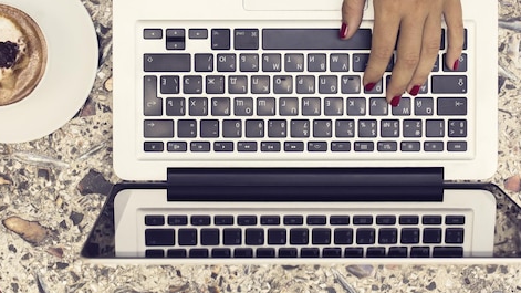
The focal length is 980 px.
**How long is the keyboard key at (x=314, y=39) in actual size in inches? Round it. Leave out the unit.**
3

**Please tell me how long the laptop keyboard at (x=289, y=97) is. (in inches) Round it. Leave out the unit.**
10

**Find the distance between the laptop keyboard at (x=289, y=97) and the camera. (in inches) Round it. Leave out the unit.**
30

